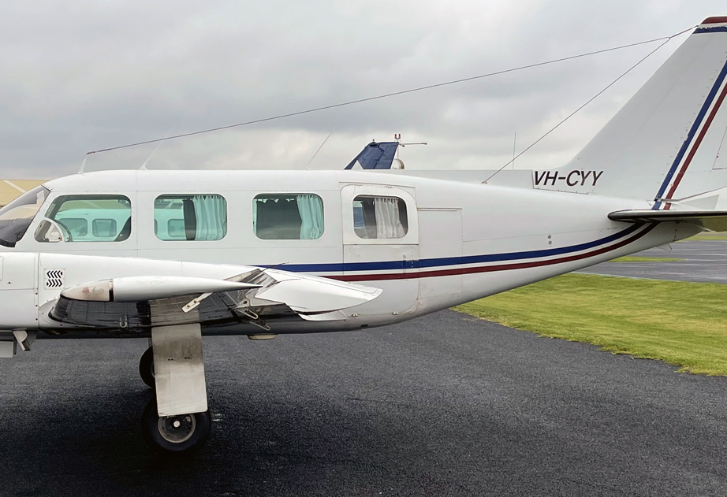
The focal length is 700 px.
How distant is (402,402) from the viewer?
8.83m

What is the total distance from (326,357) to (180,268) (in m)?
6.12

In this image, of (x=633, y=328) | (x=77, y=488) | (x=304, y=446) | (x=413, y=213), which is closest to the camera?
(x=77, y=488)

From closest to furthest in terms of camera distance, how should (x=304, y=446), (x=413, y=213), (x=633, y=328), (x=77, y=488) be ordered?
(x=77, y=488), (x=304, y=446), (x=413, y=213), (x=633, y=328)

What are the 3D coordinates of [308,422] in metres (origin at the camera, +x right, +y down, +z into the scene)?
(-0.62, 1.96, 7.78)

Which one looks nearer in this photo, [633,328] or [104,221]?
[104,221]

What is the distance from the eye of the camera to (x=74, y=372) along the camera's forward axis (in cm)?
1020

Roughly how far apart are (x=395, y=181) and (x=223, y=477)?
12.9 ft

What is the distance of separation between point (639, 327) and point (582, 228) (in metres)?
9.08

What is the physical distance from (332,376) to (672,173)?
5.35m

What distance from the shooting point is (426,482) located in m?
5.96

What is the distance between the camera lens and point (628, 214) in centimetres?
877

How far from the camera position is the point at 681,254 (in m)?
56.9

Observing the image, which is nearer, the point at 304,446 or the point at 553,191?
the point at 304,446

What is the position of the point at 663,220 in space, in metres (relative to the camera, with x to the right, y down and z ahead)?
(3.60, -0.33, 8.87)

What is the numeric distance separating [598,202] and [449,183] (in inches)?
77.2

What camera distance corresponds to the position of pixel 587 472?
631 centimetres

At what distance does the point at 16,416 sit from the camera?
764cm

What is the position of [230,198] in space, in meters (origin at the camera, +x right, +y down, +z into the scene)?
(-1.47, -0.55, 7.65)

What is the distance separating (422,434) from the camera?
24.3 ft

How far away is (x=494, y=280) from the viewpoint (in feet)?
27.6

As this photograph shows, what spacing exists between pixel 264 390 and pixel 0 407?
330 cm
